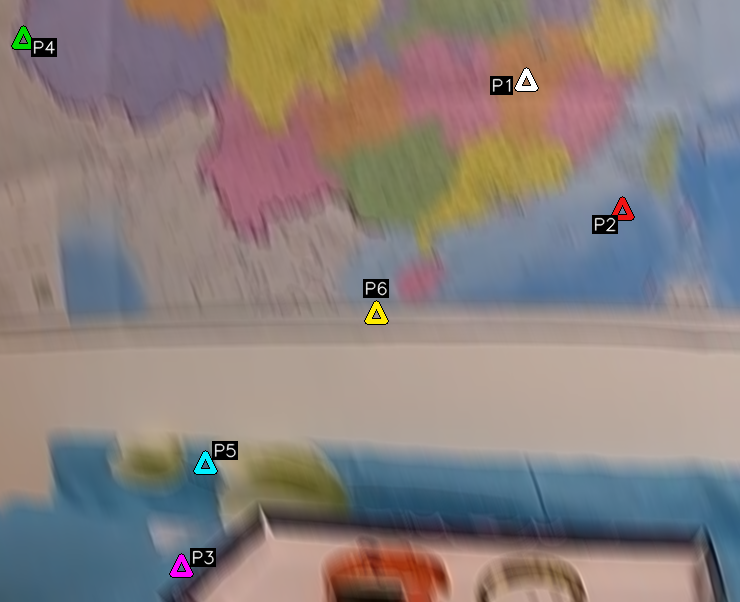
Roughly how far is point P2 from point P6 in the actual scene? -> 190 millimeters.
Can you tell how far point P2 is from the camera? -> 442 millimeters.
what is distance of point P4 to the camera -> 629 millimeters.
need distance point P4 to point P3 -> 541 millimeters.
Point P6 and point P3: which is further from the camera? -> Point P6.
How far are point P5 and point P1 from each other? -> 389 millimeters.
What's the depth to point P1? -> 455 millimeters.
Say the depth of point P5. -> 569 millimeters.
